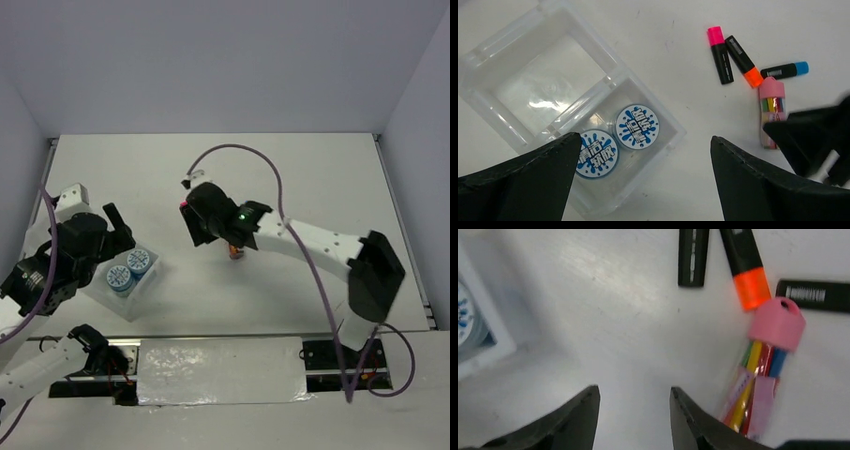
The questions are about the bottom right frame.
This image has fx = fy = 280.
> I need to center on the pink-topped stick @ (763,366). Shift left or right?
Right
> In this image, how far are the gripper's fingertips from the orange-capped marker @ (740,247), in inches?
6.9 inches
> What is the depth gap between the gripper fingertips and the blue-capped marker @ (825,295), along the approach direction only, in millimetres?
118 millimetres
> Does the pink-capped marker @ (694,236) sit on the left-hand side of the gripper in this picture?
No
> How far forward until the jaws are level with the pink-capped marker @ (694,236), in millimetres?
160 millimetres
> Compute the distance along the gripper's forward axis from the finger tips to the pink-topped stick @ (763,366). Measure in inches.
2.5 inches
